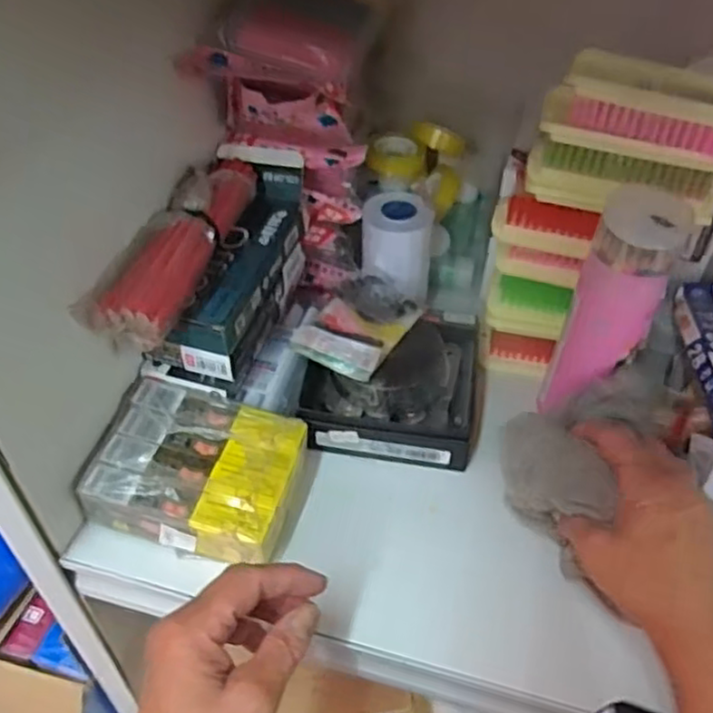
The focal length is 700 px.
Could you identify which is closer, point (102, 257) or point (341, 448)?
point (102, 257)

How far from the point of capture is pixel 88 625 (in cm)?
52.5

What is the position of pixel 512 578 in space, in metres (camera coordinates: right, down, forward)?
(0.106, 0.151, 0.477)

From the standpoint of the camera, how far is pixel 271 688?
1.080 ft

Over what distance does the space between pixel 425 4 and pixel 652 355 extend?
0.347 meters

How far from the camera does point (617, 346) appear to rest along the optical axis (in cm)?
49.6

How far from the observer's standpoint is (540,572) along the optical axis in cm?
47.6

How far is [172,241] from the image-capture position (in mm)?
478

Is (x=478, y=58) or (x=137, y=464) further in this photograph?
(x=478, y=58)

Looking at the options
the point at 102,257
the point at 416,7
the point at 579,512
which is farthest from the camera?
the point at 416,7

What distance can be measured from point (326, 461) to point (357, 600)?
11.1cm

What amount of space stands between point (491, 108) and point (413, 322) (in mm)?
222

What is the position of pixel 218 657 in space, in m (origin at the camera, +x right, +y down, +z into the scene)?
(-0.066, 0.143, 0.333)

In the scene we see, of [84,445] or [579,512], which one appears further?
[84,445]

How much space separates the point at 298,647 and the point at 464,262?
41.8cm

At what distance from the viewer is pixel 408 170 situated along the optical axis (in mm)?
643

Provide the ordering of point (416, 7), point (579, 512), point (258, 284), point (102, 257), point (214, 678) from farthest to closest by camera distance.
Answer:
point (416, 7) → point (258, 284) → point (102, 257) → point (579, 512) → point (214, 678)

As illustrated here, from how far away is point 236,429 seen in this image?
0.498 meters

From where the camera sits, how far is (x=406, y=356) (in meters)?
0.522

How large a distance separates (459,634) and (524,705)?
55 millimetres

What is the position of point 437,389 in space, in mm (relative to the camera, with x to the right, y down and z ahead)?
(61, 25, 528)

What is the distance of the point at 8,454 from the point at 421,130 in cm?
42.6

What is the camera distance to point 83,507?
481 mm
